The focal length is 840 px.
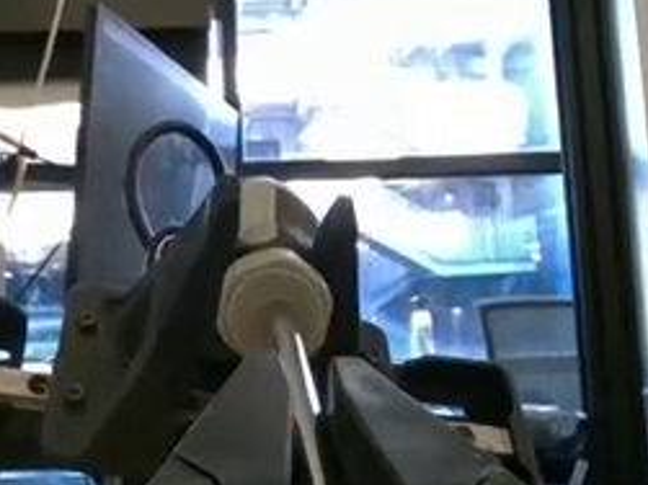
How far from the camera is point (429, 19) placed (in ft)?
11.274

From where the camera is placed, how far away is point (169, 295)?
0.185 meters

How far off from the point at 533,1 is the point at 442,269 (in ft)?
3.757

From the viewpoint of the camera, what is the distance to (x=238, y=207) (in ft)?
0.566

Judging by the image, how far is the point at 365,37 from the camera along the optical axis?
11.128ft

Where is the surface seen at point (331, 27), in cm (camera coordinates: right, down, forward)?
(1.9, -85.9, 337.0)

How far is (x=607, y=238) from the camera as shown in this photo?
2.183ft

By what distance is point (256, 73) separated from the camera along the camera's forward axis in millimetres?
3317

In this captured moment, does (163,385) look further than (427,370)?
No

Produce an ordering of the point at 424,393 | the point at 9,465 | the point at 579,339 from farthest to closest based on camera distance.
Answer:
the point at 579,339, the point at 424,393, the point at 9,465

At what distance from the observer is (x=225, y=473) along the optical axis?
0.070 m

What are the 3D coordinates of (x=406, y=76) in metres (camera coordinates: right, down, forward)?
(0.315, -0.664, 3.415)

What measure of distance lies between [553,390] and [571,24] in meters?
2.520

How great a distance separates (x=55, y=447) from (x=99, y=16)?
2.859ft

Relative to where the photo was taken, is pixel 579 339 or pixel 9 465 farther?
pixel 579 339

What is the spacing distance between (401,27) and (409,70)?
0.179 m

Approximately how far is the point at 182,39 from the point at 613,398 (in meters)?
2.812

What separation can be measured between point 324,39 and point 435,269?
101.9cm

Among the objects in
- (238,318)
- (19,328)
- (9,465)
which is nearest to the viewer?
(238,318)

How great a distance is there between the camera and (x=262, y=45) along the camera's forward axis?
332.3 cm

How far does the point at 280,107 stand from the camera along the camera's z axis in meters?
3.329

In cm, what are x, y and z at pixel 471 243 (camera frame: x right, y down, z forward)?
(57.3, 0.6, 346.3)
